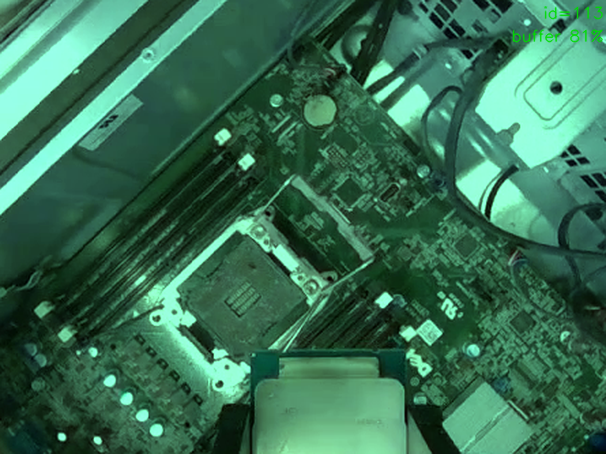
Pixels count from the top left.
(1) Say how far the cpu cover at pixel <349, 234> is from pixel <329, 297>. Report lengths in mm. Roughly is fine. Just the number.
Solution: 40
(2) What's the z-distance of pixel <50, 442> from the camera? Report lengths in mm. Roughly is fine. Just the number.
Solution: 330
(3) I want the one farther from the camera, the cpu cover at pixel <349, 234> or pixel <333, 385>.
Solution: cpu cover at pixel <349, 234>
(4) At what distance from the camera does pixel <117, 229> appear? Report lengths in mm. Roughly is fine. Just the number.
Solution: 331
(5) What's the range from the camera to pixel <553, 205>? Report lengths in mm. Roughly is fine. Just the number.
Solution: 350
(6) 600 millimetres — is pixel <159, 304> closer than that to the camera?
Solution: Yes
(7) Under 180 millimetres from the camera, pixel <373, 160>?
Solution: No
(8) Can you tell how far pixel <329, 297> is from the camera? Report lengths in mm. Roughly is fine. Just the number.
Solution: 333
